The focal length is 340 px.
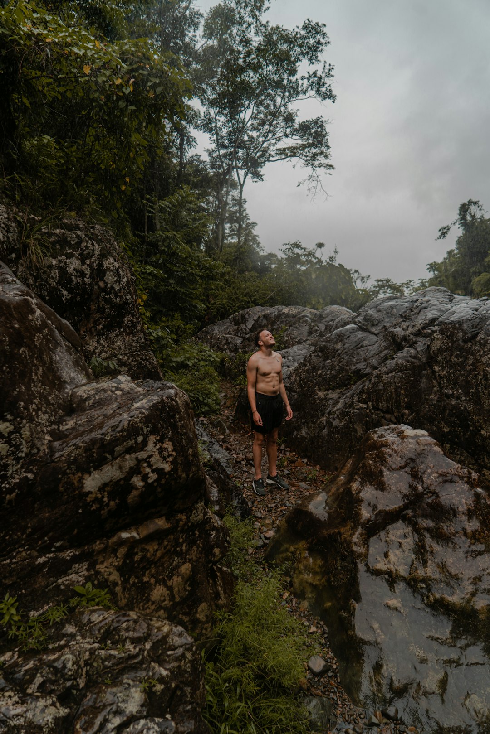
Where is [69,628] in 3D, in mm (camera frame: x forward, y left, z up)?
(1971, 1009, -1504)

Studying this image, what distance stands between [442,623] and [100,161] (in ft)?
21.4

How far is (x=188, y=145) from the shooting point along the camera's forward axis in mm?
20156

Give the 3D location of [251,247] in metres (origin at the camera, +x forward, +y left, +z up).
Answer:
(24.45, -0.47, 8.52)

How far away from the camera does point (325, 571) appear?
351 centimetres

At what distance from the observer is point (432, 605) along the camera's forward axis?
298 cm

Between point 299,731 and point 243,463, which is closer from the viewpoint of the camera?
point 299,731

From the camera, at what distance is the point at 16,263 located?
3641 millimetres

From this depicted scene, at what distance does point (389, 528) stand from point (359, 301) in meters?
17.0

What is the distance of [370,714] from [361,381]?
4.87 meters

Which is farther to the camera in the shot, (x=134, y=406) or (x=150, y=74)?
(x=150, y=74)

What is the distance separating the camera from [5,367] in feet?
7.09

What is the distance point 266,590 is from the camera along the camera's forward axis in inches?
121

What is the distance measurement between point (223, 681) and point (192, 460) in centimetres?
152

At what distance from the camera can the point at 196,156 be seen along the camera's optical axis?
22.7 m

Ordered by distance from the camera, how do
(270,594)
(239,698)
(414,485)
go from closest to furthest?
(239,698) → (270,594) → (414,485)

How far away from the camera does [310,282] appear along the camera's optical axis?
18703 mm

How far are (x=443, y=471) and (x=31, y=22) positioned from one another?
21.2 ft

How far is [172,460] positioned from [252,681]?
5.46 feet

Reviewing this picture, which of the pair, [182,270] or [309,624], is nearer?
[309,624]

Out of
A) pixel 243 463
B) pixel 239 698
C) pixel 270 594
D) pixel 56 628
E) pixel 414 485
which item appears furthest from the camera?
pixel 243 463

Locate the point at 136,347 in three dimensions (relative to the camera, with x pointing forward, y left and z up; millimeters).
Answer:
(4824, 1527, 271)

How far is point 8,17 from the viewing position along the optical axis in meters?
3.29
